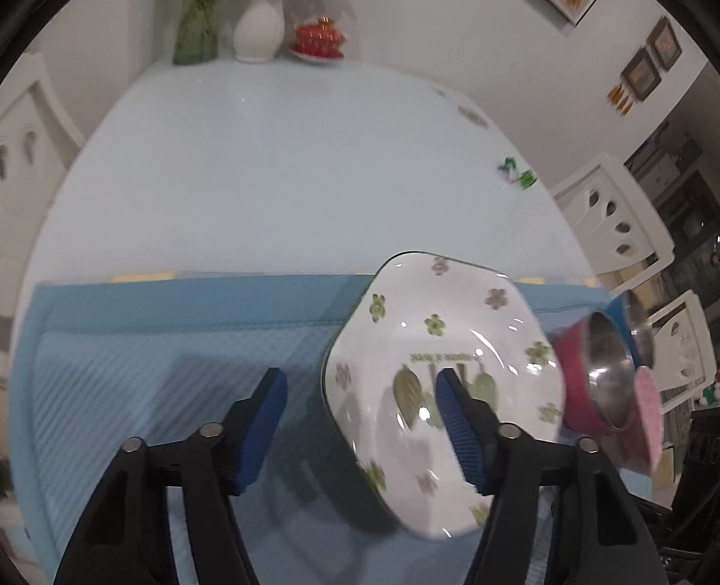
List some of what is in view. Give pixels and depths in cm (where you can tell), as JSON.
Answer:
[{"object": "red lidded dish", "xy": [318, 37]}, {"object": "bench", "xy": [278, 171], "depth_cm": 24.4}, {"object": "flowered plate", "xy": [438, 361], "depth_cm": 18.9}]

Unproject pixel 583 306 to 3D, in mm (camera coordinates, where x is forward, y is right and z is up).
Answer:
(296, 293, -17)

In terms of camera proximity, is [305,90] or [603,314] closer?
[603,314]

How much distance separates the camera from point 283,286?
0.583ft

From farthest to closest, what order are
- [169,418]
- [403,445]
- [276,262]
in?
1. [276,262]
2. [403,445]
3. [169,418]

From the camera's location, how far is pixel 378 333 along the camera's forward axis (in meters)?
0.17

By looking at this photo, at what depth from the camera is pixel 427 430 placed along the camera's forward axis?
0.17 meters

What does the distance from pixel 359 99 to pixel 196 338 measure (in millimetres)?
409

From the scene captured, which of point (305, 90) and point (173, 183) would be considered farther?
point (305, 90)

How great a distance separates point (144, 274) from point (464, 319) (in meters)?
0.23

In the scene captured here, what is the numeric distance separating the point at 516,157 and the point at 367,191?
1.409 feet

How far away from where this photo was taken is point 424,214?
0.28m

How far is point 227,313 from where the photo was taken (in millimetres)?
158

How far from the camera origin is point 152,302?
0.470 ft

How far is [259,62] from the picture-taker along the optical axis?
1.200 feet

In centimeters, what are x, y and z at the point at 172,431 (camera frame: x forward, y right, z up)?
(11.7, -10.0, -7.4)

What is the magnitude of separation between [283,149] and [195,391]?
0.779 ft

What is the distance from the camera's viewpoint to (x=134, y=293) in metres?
0.14
